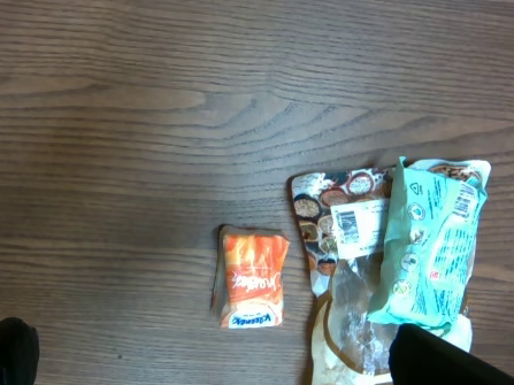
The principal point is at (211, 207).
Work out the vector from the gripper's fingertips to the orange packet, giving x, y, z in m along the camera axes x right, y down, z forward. (0.032, -0.004, 0.179)
